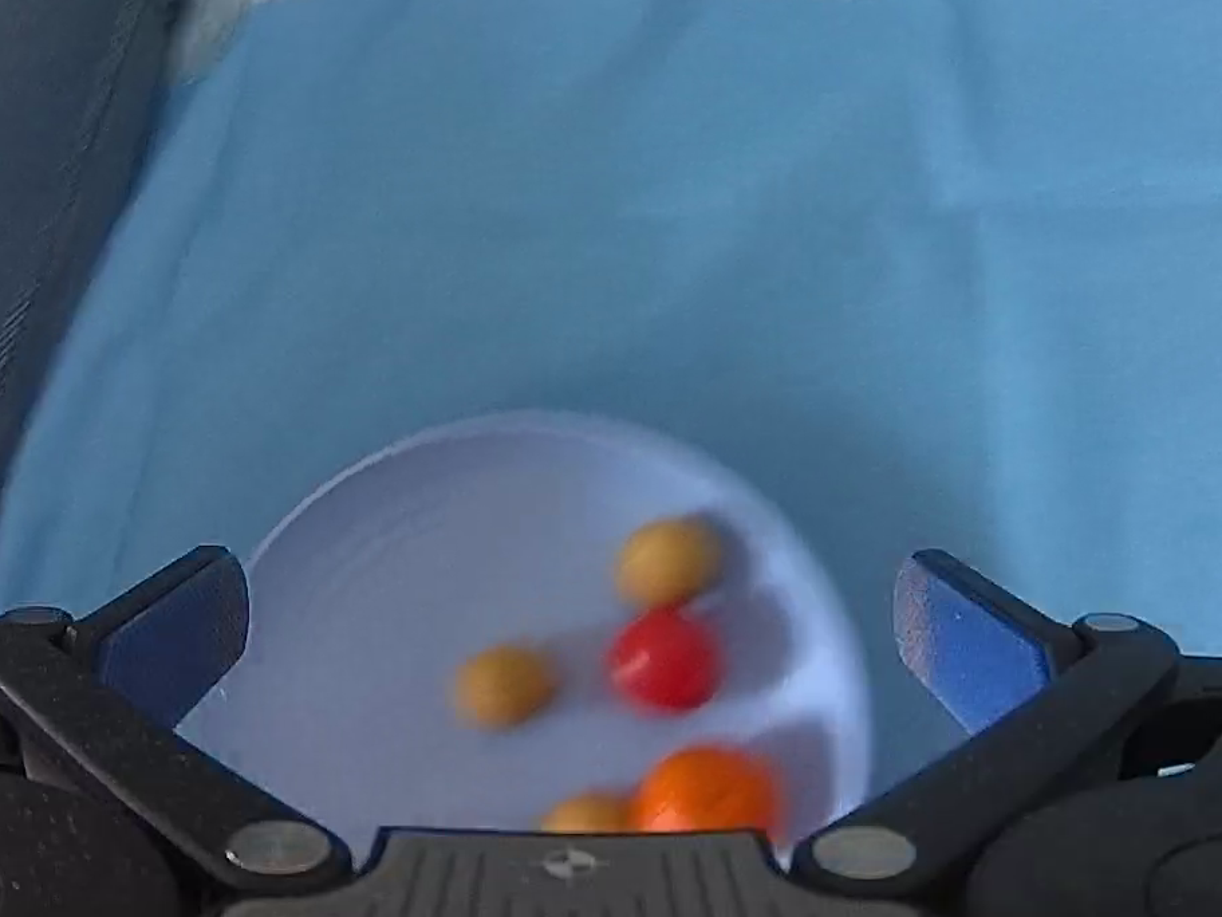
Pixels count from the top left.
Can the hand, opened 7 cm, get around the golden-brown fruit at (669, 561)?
Yes
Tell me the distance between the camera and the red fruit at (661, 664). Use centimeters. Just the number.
26.3
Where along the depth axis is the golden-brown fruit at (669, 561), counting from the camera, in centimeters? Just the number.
27.7
